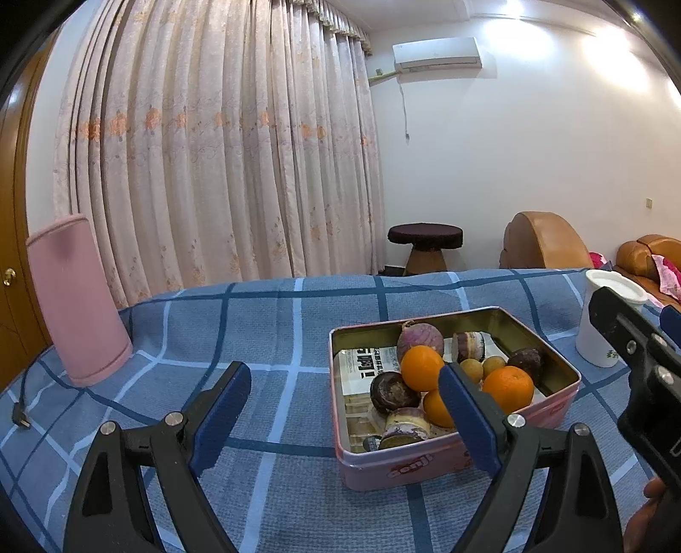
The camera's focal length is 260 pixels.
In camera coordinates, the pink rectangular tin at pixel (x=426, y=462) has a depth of 13 cm.
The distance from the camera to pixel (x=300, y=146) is 142 cm.
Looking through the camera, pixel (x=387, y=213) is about 254 cm away.
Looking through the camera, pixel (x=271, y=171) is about 122 cm away.
